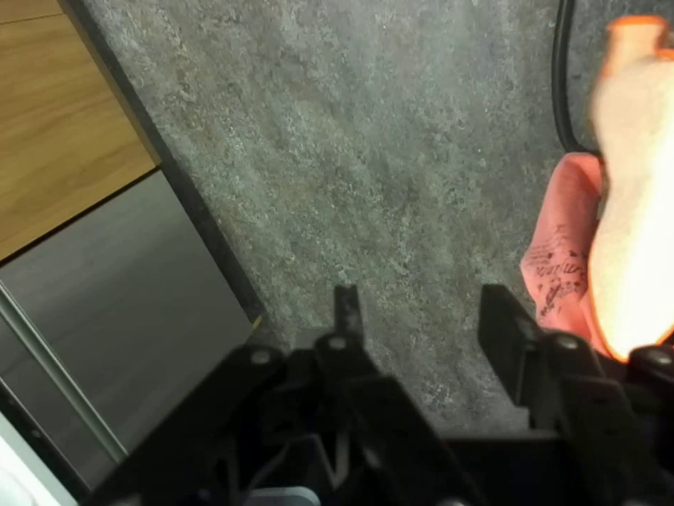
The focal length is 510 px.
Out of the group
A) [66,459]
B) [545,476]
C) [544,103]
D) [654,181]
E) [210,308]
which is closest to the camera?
[545,476]

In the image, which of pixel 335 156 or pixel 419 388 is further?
pixel 419 388

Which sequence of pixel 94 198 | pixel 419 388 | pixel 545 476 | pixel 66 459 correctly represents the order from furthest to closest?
pixel 419 388, pixel 94 198, pixel 66 459, pixel 545 476

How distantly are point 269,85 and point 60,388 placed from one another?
93.6cm

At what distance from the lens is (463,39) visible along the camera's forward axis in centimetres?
122.1

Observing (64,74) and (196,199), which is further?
(196,199)

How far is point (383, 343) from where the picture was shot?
5.815 feet

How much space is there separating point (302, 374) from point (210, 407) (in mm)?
27

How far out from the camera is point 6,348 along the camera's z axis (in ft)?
3.460

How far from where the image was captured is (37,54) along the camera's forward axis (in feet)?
4.241

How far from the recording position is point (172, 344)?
4.771 ft

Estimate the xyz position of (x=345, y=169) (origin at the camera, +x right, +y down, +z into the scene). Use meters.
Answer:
(0.022, -0.243, 1.488)

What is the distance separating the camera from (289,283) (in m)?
1.779

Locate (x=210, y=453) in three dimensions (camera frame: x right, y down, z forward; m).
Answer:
(-0.022, 0.035, 0.089)

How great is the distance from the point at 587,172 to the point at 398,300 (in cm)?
106.3

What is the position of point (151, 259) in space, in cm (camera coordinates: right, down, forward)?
(-53.2, 1.9, 145.5)

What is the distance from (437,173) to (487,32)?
363 millimetres

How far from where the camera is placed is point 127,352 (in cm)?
131.2

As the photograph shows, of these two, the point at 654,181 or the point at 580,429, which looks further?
the point at 654,181

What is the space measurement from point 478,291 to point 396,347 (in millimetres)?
374

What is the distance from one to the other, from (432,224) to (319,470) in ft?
3.788

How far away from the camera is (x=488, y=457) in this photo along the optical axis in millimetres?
91

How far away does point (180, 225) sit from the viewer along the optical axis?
1584mm
